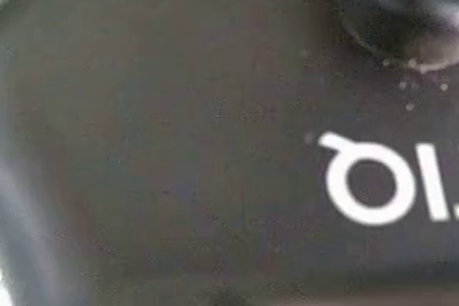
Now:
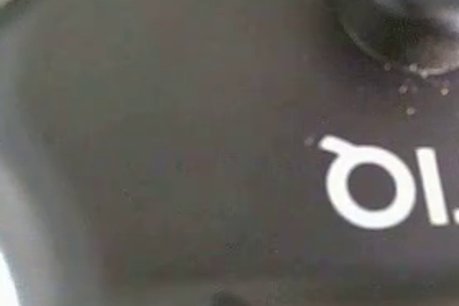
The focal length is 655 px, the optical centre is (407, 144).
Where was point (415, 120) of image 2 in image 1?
moved
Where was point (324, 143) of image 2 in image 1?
moved
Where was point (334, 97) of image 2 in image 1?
moved
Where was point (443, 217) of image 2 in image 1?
moved
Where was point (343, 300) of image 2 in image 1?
moved
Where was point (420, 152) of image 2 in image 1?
moved
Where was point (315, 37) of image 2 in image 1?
moved
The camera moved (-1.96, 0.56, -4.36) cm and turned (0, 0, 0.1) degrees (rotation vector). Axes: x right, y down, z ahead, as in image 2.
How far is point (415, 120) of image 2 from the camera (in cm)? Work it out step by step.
Match in image 1: it moved, so can't triangulate
Estimated depth ≈ 6.5 cm
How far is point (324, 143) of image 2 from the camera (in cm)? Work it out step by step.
Match in image 1: it moved, so can't triangulate
Estimated depth ≈ 6.1 cm
